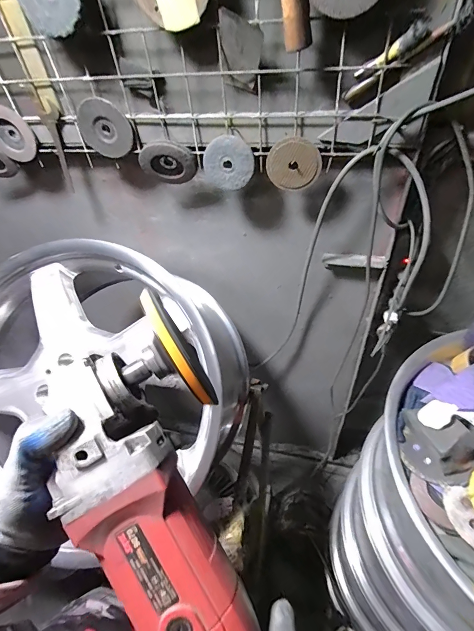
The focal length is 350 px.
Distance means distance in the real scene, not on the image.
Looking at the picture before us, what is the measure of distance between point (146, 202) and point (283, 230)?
302 mm

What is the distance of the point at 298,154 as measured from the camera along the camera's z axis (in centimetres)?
54.7

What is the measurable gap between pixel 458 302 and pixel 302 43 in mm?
631

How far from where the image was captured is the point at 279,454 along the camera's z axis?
1.295 m

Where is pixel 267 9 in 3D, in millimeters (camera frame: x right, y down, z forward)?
(40, -399, 454)

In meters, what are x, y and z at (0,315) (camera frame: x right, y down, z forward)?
(-0.431, 0.000, 0.636)

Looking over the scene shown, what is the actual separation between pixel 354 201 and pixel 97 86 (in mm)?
473

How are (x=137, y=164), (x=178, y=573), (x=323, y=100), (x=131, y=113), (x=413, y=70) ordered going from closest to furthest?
1. (x=178, y=573)
2. (x=413, y=70)
3. (x=323, y=100)
4. (x=131, y=113)
5. (x=137, y=164)

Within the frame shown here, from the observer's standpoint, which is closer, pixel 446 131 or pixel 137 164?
pixel 446 131

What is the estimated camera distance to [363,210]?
631 mm

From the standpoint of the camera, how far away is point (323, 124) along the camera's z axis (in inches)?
20.67

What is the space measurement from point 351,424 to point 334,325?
1.781 ft

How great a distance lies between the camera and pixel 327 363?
941 mm

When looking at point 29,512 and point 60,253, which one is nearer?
point 29,512

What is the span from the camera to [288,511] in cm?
115.0

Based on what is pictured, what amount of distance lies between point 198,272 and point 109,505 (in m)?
0.667

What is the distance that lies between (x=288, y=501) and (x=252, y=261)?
2.822ft

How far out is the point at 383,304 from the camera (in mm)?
763

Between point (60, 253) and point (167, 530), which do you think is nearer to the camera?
point (167, 530)

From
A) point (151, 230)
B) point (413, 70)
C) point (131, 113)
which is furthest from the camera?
point (151, 230)

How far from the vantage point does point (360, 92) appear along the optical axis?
0.488 metres

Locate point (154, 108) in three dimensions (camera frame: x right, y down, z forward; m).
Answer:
(-0.134, -0.336, 0.566)

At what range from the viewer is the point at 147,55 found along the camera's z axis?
0.524m
